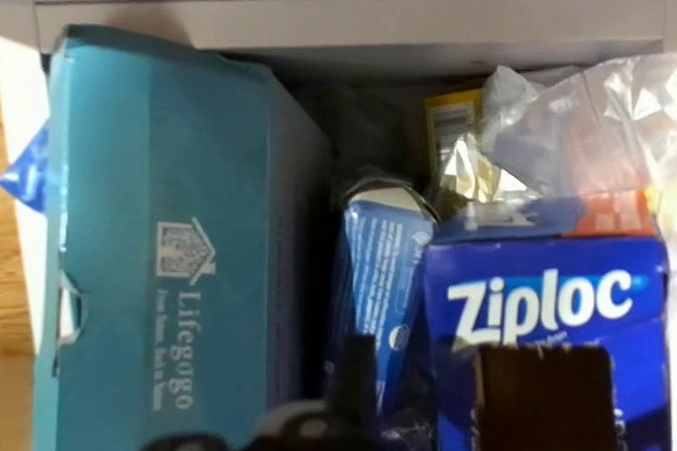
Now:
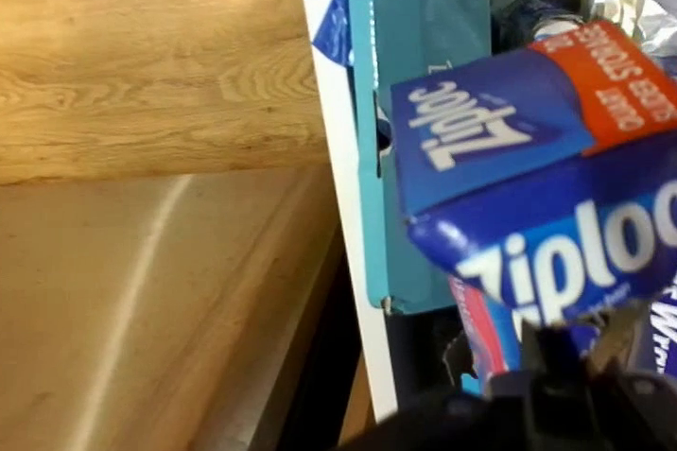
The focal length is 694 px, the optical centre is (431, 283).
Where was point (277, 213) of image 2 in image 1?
hidden
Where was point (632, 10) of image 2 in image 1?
[487, 185]
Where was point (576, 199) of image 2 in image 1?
moved
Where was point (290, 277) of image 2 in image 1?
out of view
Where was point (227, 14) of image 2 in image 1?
hidden
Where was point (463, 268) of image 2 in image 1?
moved
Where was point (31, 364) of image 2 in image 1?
out of view
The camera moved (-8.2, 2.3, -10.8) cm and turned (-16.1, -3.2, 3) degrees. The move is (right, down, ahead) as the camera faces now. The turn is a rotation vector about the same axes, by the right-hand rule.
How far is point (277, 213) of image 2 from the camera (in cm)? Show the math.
Same point in image 1: hidden, so can't triangulate
Depth by eye ≈ 76.4 cm
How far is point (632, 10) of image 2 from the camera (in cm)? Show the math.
Same point in image 1: (487, 185)
Lens distortion: small
Without the rotation = (487, 185) rotated by (16.1, 3.2, -3) degrees = (522, -34)
Shift in x = 522 − 632 = -110 px
Pixels from centre = 522 − 431 = 91 px
Depth = (focal length × move right − pixels from centre × move ahead) / shift = (694 × (-8.2) − 91 × (-10.8)) / (-110) = (-5690.8 − (-982.8)) / (-110) = -4708 / (-110) = 42.8 cm
